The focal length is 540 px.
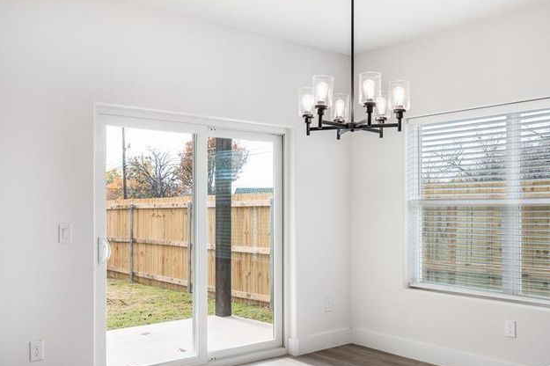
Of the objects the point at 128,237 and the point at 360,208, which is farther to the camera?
the point at 360,208

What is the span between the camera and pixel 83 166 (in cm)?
357

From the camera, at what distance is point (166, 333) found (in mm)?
4058

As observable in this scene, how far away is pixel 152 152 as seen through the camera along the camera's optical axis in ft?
13.2

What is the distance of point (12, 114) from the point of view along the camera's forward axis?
3319mm

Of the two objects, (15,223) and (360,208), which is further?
(360,208)

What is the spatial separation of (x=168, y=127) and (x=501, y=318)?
9.48 feet

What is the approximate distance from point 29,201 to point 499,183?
3.35m

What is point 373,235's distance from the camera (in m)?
4.93

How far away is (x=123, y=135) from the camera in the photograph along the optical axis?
12.8ft

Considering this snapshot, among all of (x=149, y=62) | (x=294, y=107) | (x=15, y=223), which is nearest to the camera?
(x=15, y=223)

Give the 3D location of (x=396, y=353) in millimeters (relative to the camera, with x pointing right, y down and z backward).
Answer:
(1070, 1500, -4658)

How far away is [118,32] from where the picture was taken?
378 cm

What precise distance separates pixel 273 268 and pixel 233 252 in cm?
44

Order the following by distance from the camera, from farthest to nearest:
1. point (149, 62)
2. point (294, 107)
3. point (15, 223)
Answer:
point (294, 107)
point (149, 62)
point (15, 223)

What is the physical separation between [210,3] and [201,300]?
2.23m

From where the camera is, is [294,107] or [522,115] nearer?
[522,115]

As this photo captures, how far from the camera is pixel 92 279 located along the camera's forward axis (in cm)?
359

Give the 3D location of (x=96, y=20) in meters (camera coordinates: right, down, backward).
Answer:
(-1.21, -1.10, -3.69)

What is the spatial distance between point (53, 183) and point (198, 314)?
4.96 feet

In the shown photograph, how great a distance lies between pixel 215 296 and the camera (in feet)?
14.3

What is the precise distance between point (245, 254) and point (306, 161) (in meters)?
1.01

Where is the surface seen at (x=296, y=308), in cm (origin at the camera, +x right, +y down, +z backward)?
(19, 111, -468)
